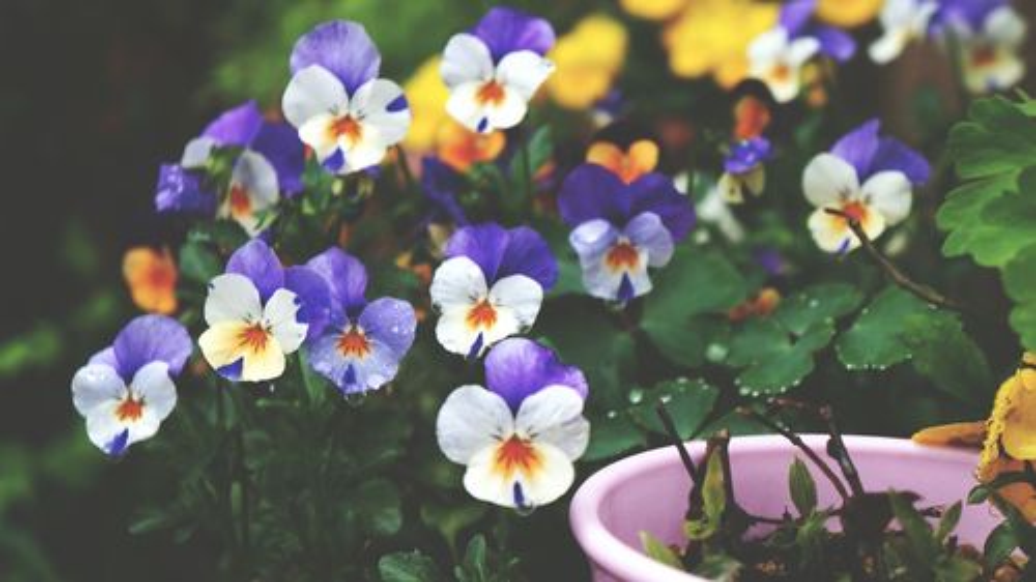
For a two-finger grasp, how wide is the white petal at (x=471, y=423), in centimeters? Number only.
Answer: 2
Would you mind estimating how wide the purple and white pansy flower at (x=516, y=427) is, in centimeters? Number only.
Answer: 4
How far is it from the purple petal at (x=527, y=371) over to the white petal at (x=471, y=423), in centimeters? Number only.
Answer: 2
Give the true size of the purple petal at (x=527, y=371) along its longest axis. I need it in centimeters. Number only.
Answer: 3
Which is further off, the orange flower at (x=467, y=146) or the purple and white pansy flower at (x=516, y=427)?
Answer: orange flower
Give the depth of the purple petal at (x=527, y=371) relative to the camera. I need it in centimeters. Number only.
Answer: 60
